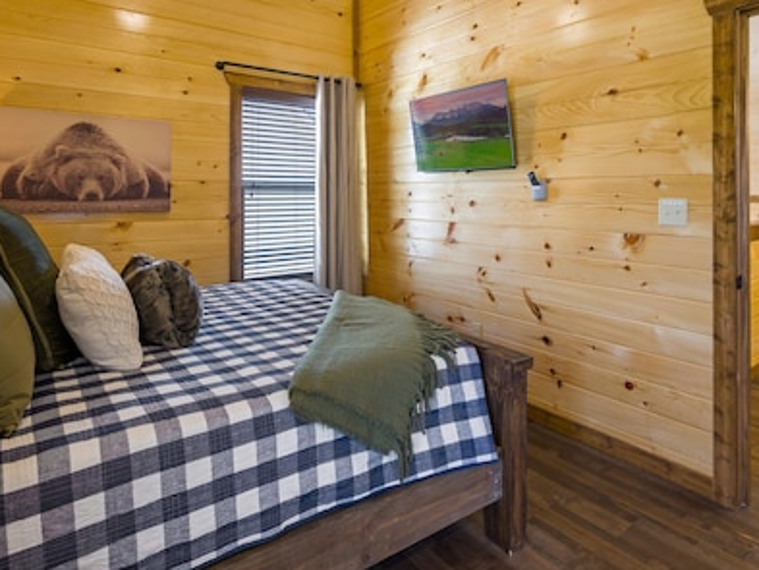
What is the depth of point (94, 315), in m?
1.608
